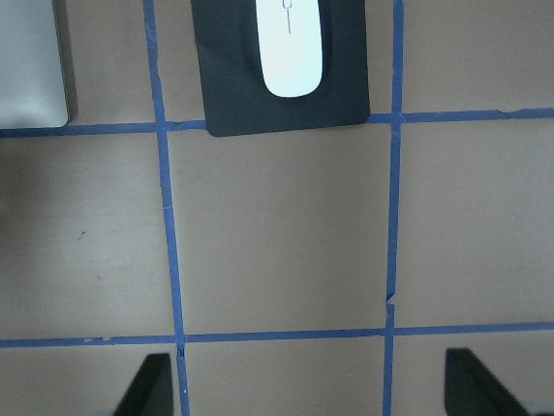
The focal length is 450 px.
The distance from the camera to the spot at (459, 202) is 48 centimeters.
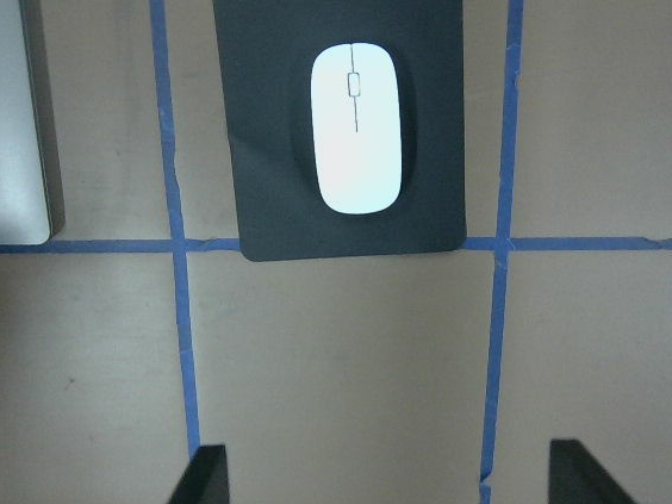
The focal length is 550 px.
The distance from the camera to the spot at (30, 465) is 46 centimeters.
